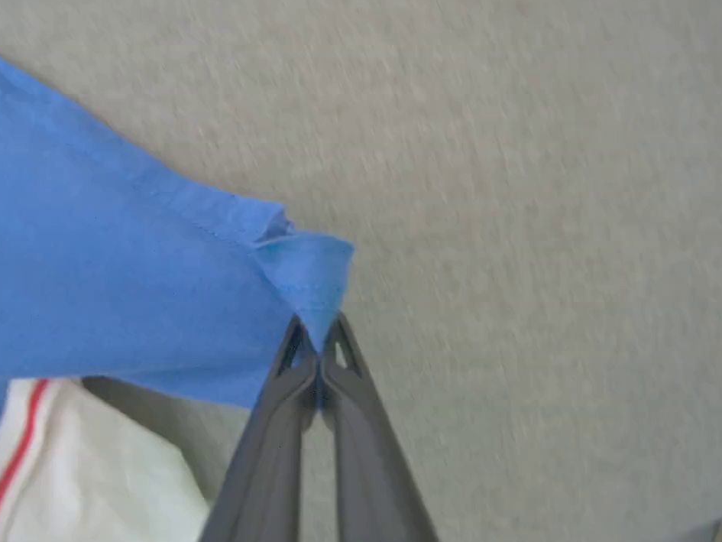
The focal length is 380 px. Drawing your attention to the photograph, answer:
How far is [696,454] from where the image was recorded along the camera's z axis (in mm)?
164

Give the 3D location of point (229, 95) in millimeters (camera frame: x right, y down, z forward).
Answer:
(-55, -74, 153)

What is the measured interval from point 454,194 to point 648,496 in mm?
146

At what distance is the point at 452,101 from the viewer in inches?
6.40

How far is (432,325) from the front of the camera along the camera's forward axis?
0.513 feet

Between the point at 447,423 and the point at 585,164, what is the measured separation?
0.120m

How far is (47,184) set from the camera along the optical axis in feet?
0.422

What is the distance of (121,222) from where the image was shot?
12.9 centimetres

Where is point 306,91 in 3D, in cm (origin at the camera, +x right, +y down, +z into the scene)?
(-2.3, -7.5, 15.6)

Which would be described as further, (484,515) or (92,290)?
(484,515)

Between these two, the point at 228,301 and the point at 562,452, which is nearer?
the point at 228,301

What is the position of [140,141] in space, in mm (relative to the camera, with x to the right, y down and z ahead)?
(-92, -55, 148)

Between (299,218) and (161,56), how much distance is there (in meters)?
0.094

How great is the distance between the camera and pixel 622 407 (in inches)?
6.27

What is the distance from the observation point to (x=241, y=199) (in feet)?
0.435

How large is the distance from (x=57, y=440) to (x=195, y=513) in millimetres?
54

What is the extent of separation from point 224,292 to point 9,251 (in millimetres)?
84

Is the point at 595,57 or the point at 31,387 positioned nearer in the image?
the point at 31,387

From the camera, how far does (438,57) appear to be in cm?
16.5

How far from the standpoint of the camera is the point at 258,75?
15.5 centimetres

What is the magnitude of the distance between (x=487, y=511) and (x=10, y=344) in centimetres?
19.2
